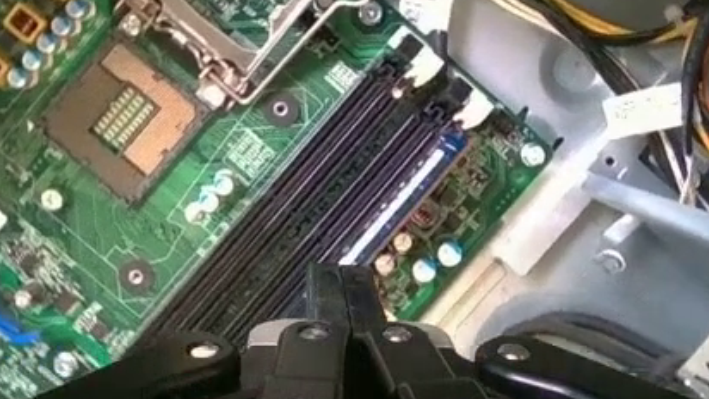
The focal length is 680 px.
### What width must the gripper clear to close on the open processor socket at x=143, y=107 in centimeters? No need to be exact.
Around 4 cm

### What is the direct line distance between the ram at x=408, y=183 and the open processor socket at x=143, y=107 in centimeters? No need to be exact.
Around 9 cm

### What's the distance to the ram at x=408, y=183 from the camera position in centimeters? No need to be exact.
Around 21 cm

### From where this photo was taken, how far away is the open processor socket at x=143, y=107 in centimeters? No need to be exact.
Around 23 cm

